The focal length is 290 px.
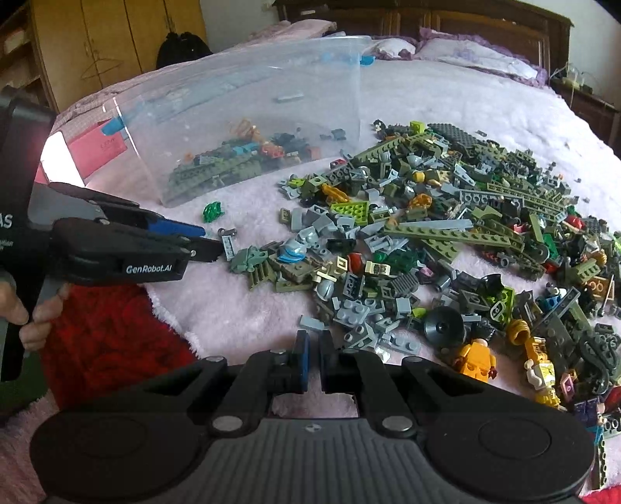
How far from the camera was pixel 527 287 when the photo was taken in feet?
0.54

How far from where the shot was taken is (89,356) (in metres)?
0.16

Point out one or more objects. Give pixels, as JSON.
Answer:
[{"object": "clear bin", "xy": [248, 128]}]

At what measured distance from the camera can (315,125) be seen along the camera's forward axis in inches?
11.33

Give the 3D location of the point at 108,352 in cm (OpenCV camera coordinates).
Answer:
(-14.7, 5.8, 16.4)

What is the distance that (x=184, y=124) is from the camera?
234 mm

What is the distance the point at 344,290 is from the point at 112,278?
133mm

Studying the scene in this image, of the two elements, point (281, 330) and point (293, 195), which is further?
point (293, 195)

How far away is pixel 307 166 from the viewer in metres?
0.31

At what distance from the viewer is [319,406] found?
135 mm

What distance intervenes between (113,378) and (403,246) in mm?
219

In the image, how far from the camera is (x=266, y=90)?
0.24m

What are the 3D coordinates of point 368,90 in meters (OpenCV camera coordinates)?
(0.131, -0.434, 0.590)

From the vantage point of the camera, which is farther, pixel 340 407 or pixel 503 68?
pixel 503 68

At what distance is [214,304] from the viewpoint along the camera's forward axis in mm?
190

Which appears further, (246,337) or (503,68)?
(503,68)

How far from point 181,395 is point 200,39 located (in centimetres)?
307.4

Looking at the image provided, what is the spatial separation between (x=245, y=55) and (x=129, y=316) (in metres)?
0.24
